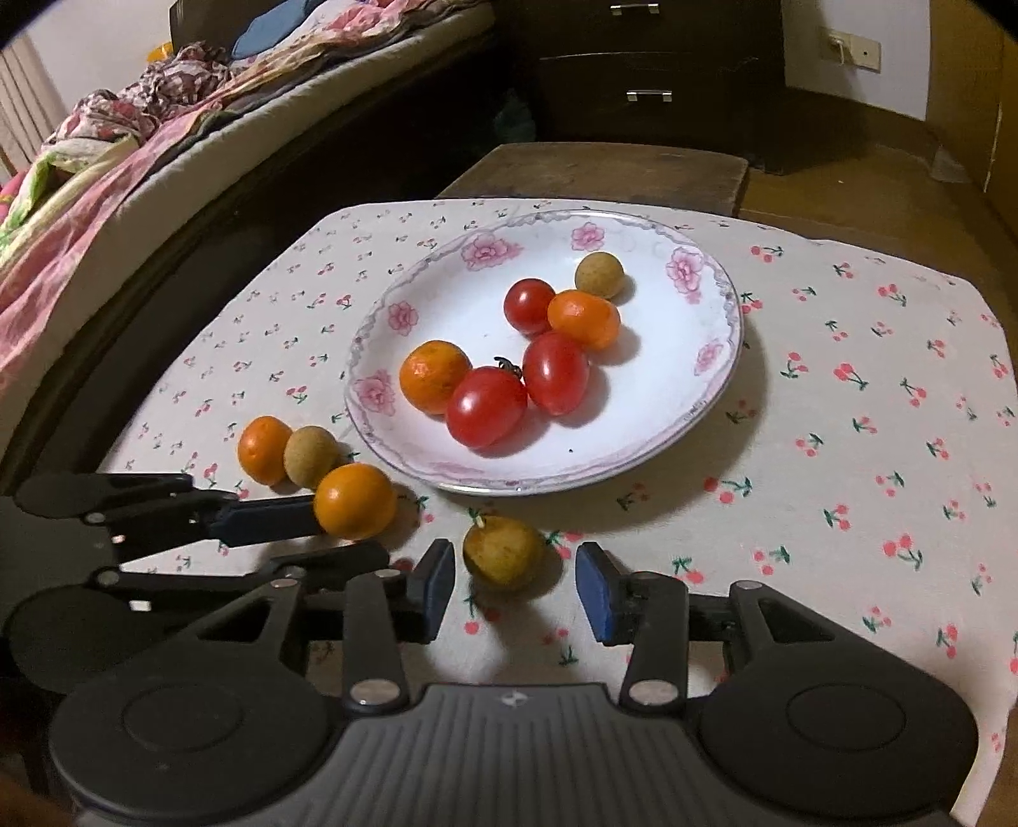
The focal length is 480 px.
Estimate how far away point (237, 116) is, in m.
0.365
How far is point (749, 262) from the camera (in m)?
0.234
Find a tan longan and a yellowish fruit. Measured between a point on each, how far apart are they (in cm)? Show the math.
Tan longan: pixel (310, 455), depth: about 21.1 cm
Yellowish fruit: pixel (503, 552), depth: about 16.0 cm
Gap in the image plane: about 9.8 cm
Depth gap = 21.1 - 16.0 = 5.1 cm
Straight-line distance = sqrt(gap in the image plane^2 + depth gap^2) = sqrt(9.8^2 + 5.1^2) = 11.0 cm
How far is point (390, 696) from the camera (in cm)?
5.6
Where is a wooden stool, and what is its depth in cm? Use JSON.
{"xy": [599, 169], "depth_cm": 37.6}
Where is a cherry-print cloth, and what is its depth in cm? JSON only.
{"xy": [859, 446], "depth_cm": 16.3}
